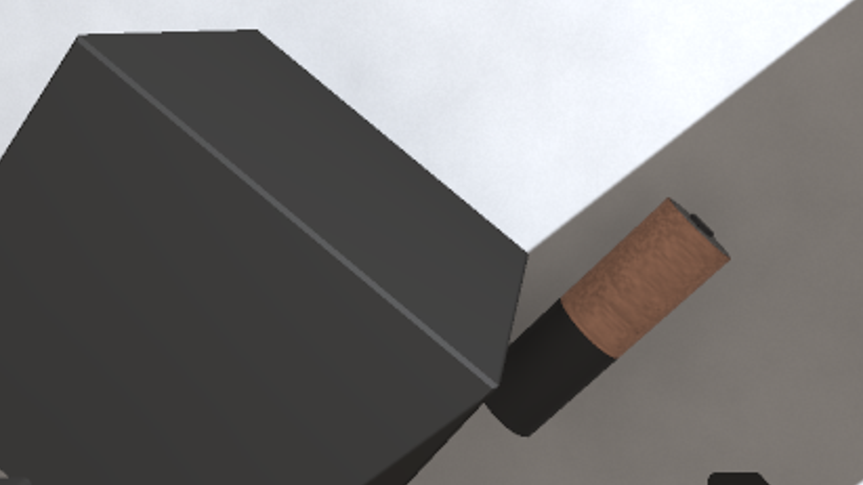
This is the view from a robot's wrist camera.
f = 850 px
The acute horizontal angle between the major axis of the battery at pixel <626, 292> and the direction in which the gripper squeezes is 48 deg.
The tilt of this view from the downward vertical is 18 deg.
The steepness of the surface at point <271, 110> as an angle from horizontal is 90 deg.
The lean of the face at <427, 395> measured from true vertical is 90 deg.
